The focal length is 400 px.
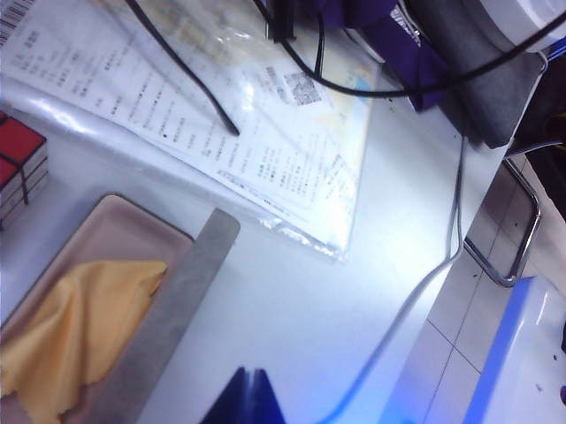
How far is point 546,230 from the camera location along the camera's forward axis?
1743mm

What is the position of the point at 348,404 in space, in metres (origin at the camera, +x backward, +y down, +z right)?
(-0.298, 0.141, 0.042)

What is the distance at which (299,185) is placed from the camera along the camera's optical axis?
0.321m

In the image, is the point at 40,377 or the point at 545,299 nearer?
the point at 40,377

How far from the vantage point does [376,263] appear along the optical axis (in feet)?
1.130

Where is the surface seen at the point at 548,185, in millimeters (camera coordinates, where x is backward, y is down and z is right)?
(-1378, -95, 881)

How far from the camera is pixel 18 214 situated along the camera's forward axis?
227mm

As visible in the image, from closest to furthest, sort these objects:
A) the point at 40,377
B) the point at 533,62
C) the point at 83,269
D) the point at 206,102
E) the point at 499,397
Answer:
the point at 40,377 → the point at 83,269 → the point at 206,102 → the point at 499,397 → the point at 533,62

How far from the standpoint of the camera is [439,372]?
1.227 m

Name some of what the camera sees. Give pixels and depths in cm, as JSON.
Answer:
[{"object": "yellow cloth", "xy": [71, 336], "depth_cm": 21.7}]

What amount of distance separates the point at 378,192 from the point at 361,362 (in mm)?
149

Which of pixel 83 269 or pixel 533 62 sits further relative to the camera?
pixel 533 62

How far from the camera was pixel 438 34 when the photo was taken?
0.398 metres

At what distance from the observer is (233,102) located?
308mm

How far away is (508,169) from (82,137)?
70.40 inches

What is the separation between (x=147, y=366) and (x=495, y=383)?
34.7cm

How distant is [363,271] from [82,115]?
0.237 metres

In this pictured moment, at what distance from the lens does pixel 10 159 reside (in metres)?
0.184
